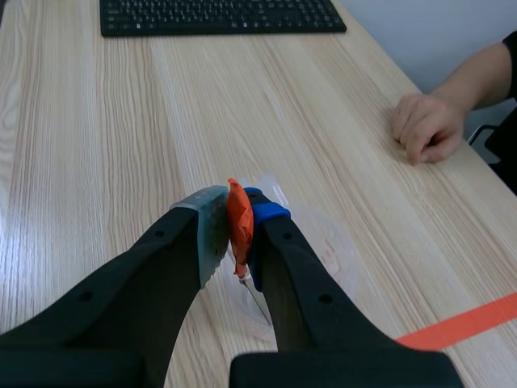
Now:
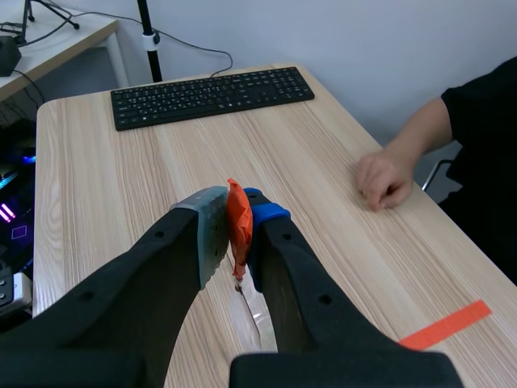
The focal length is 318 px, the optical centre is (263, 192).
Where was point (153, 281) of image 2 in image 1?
on the gripper
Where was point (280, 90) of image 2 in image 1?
[307, 18]
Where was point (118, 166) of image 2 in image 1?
[99, 77]
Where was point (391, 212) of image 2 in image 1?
[432, 168]
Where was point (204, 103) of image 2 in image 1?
[214, 19]
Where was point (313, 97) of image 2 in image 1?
[344, 30]
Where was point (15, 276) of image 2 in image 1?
out of view
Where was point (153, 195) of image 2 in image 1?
[138, 114]
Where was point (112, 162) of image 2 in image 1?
[92, 72]
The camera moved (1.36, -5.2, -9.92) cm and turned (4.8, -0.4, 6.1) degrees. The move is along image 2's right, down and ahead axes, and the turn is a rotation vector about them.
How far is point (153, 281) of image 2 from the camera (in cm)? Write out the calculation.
In image 1: it moves with the camera, so can't triangulate
Depth by eye ≈ 7.8 cm
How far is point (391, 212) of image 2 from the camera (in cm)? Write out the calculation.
In image 1: (432, 168)
Lens distortion: small
Corrected for the turn = (432, 168) rotated by (-4.8, 0.4, -6.1) degrees = (432, 177)
Disparity in x = 432 − 391 = 41 px
Pixels from centre = 432 − 263 = 169 px
Depth = (focal length × move right − pixels from centre × move ahead) / disparity = (318 × 1.36 − 169 × (-9.92)) / 41 = (432.48 − (-1676.48)) / 41 = 2108.96 / 41 = 51.4 cm
